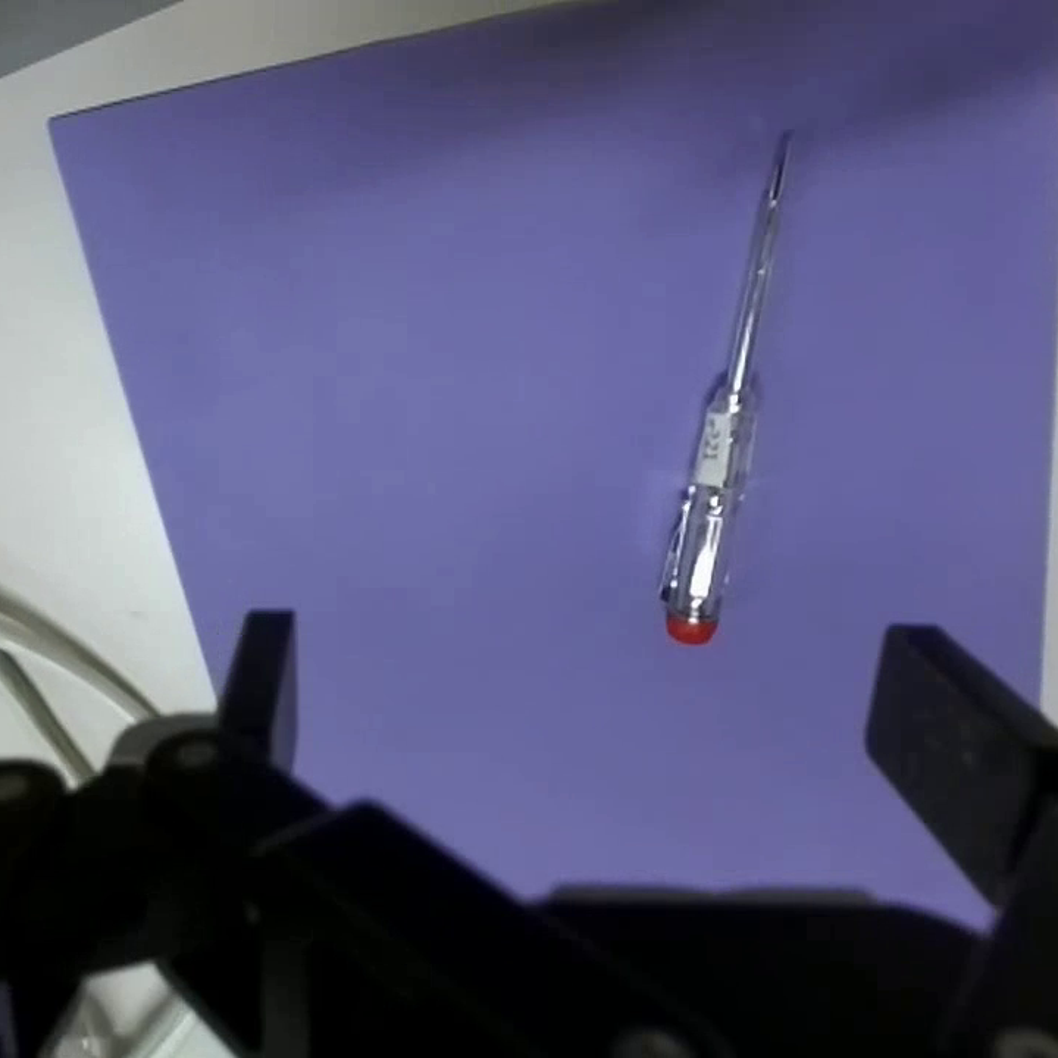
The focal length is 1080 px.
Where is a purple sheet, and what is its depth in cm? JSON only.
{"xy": [413, 229], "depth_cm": 29.5}
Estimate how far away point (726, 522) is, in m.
0.320
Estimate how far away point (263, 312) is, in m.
0.308
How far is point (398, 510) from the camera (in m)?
0.329
